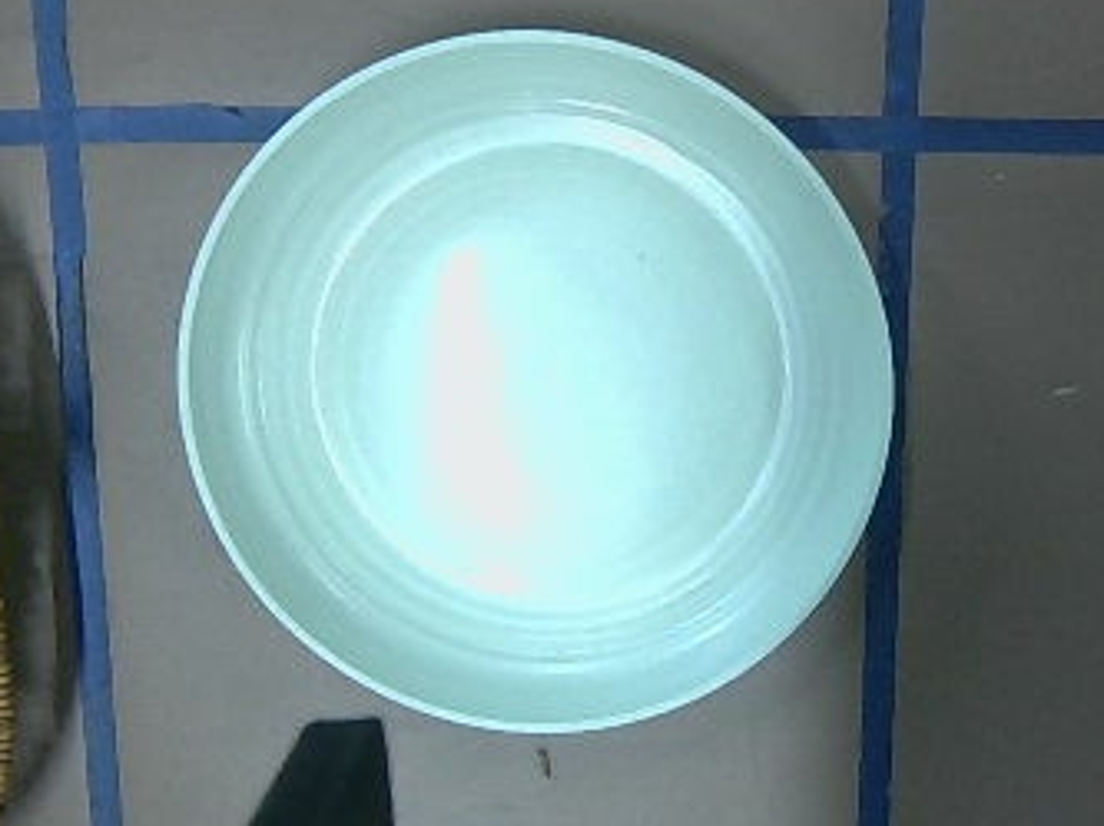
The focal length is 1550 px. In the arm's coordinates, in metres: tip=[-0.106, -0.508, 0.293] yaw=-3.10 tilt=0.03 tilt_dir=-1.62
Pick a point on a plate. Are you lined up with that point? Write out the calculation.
Plate: pixel (535, 356)
Going straight down, the gripper lands at: (803, 339)
Offset right in the image ≈ -0.076 m
Offset up in the image ≈ -0.005 m
Image right, in the arm's axes = (cos(yaw), sin(yaw)) = (cos(-3.10), sin(-3.10)) = (-0.999, -0.042)
Image up, in the arm's axes = (-sin(yaw), cos(yaw)) = (0.042, -0.999)
Move = offset right * image right + offset up * image up = -0.076 * (-0.999, -0.042) + (-0.005) * (0.042, -0.999) = (0.076, 0.008) m
Target = tip + move = (-0.106, -0.508) + (0.076, 0.008) = (-0.030, -0.500) m
Length of the move = sqrt(0.076^2 + 0.008^2) = 0.076 m
Lined up (within 0.02 m)? 0.076 >= 0.02, so no
